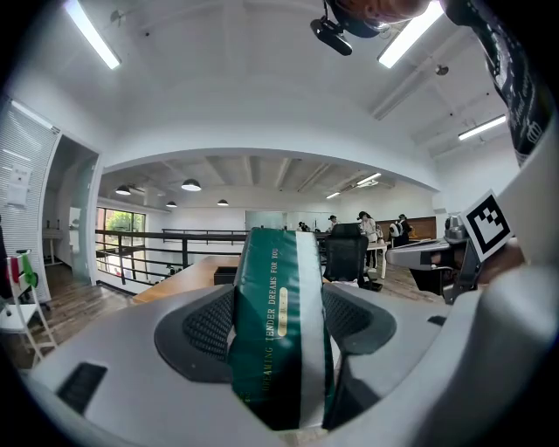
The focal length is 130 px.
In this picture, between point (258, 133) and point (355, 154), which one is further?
point (355, 154)

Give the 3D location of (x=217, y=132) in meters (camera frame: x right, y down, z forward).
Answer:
(-0.855, -1.288, 1.564)

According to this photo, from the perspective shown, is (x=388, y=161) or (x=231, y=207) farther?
(x=231, y=207)

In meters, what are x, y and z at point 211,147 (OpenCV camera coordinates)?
(-0.894, -1.009, 1.531)

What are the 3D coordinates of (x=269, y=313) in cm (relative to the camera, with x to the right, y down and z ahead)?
(-0.5, 5.7, 7.2)

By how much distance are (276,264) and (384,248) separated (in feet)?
10.695

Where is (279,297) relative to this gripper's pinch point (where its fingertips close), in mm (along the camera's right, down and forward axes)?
(-7, -6, -33)

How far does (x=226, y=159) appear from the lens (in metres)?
4.475

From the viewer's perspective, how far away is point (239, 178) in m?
5.811

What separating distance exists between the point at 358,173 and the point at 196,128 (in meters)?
5.422

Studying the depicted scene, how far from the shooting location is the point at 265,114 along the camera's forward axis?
167.3 cm

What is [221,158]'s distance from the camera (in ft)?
14.324

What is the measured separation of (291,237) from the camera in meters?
0.106

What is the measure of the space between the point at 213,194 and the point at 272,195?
9.203 feet

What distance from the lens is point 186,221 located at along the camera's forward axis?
5.560m

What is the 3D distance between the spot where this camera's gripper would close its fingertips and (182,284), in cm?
80.2

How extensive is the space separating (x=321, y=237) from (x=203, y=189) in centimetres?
609.9

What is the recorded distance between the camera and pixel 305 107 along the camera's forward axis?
5.785ft

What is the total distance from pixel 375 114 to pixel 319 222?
16.362ft

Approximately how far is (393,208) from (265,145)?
5.159 m

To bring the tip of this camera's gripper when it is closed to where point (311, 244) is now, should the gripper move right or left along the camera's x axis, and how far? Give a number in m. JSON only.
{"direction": "right", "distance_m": 0.019}

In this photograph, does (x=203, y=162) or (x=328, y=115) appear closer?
(x=328, y=115)

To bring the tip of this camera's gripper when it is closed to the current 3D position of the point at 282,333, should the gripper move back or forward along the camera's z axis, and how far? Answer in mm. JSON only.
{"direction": "back", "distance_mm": 44}

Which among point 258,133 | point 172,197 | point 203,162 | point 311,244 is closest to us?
point 311,244

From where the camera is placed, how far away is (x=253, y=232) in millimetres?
107

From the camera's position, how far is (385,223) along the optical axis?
4279 mm

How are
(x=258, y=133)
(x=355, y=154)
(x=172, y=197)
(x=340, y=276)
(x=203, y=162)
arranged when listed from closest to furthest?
(x=340, y=276) < (x=258, y=133) < (x=355, y=154) < (x=203, y=162) < (x=172, y=197)
